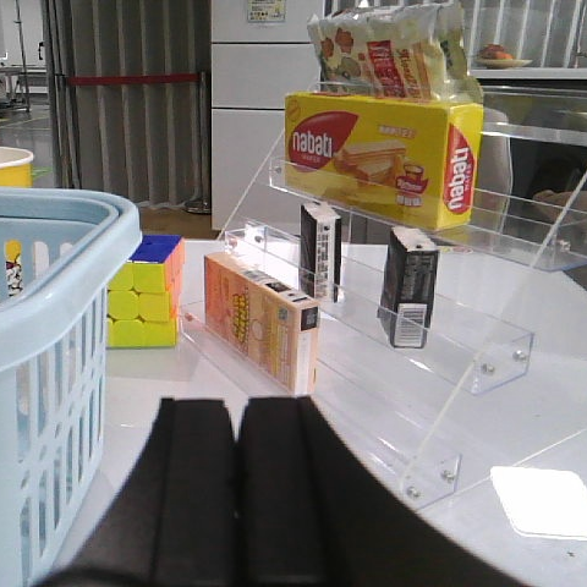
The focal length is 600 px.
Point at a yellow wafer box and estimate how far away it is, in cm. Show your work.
Location: (398, 159)
Edge pixels: (377, 213), (384, 100)
Apparent span = sqrt((384 - 377)^2 + (213 - 100)^2) = 113 px
Physical span ≈ 9.0 cm
Distance = focal length * physical span / apparent span = 600 * 9.0 / 113 = 47.8 cm
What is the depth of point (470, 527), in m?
0.37
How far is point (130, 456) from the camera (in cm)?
43.5
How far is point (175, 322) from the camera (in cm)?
58.9
